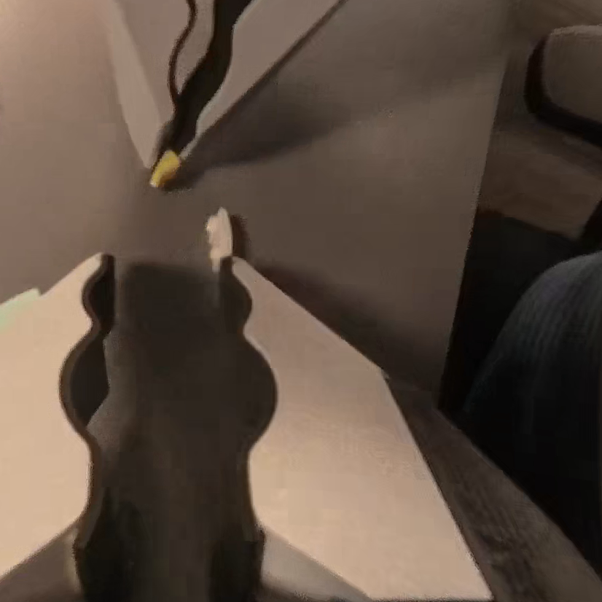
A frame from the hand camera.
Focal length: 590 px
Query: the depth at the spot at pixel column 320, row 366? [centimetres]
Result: 10.0
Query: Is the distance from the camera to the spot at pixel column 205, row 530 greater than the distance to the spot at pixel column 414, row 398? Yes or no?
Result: Yes
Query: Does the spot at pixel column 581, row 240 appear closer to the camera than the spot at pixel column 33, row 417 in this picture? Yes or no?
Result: No
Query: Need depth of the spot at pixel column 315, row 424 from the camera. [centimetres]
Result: 8.8
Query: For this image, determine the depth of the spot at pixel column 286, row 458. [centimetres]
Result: 8.1
